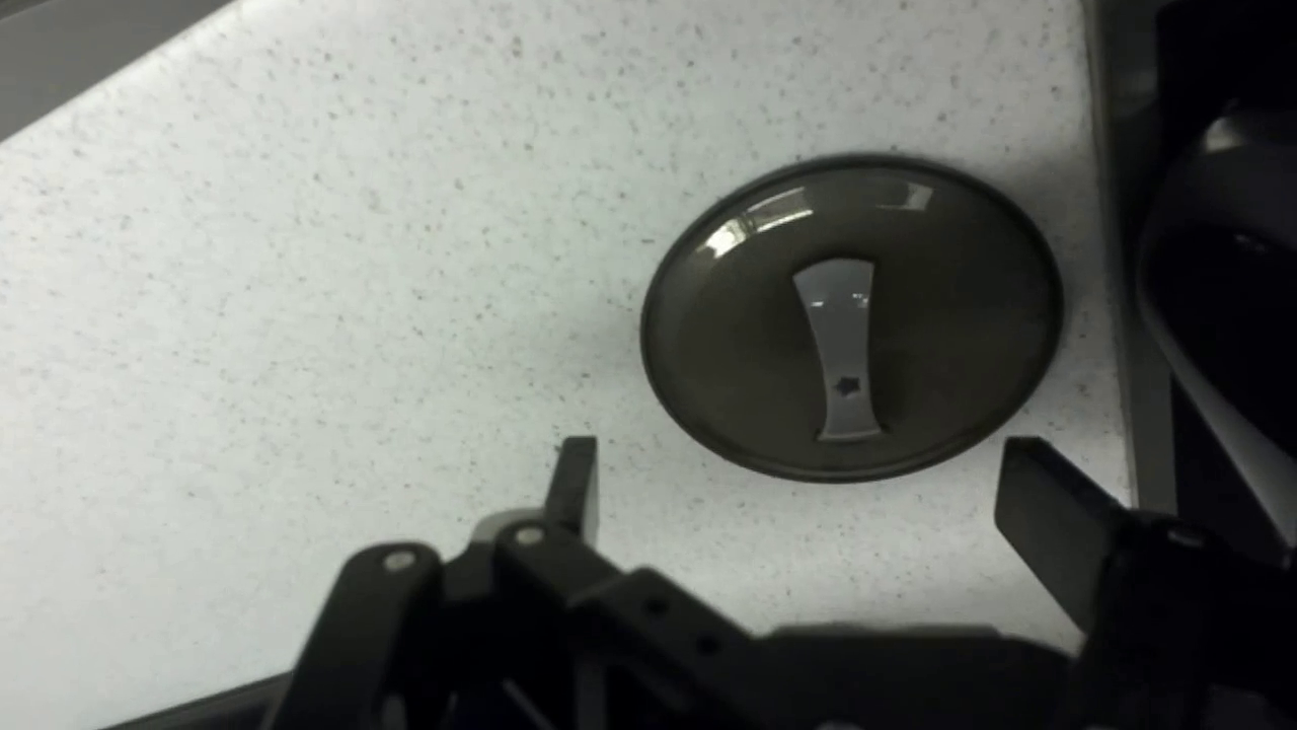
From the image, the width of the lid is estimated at 11.0cm.
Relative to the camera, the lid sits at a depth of 19.2cm.
